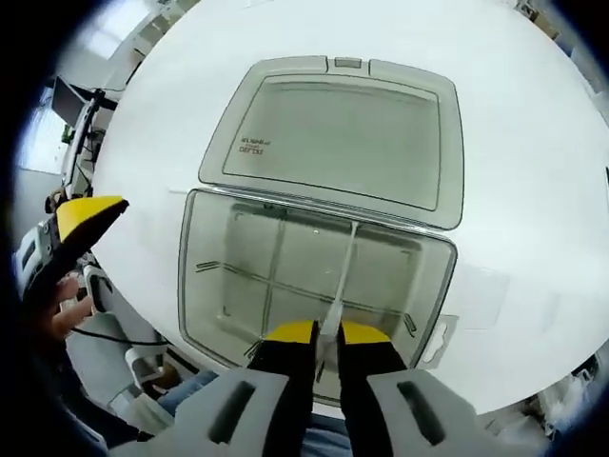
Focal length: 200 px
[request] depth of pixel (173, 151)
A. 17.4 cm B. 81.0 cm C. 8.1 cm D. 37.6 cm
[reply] A
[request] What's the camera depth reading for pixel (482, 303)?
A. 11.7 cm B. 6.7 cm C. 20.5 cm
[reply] A
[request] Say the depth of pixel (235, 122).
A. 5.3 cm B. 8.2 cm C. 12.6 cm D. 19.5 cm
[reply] C
